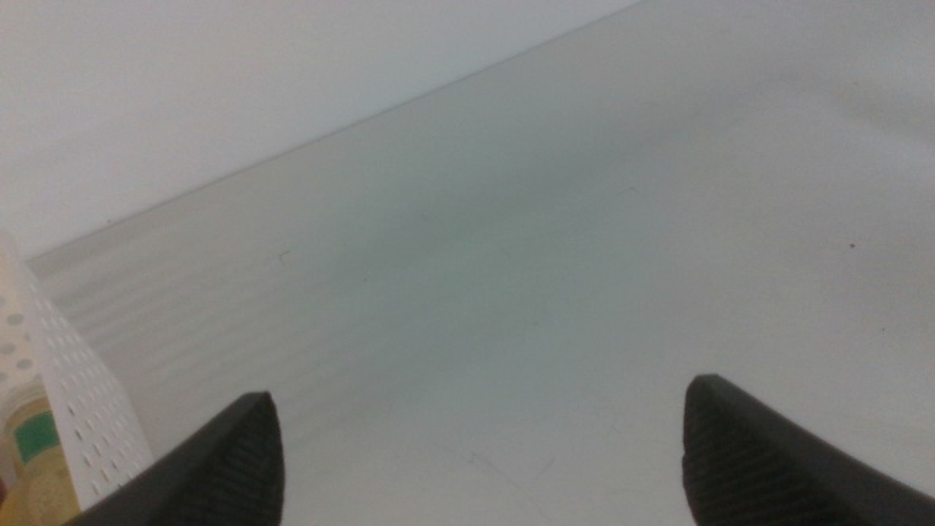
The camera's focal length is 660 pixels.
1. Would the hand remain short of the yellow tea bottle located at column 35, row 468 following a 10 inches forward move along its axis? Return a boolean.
False
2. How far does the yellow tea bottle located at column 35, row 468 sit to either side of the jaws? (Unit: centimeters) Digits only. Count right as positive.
-22.7
